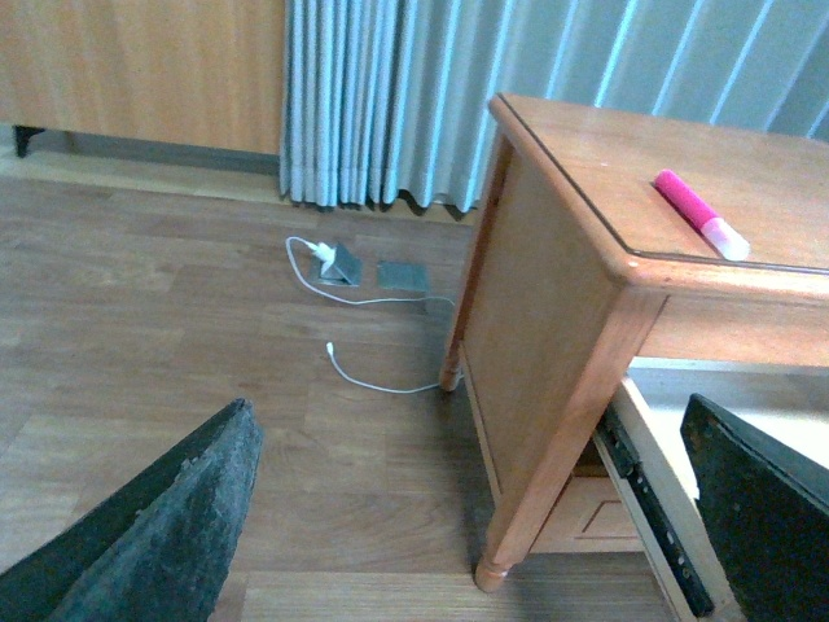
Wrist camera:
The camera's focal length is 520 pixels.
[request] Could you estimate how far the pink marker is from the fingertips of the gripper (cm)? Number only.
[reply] 36.0
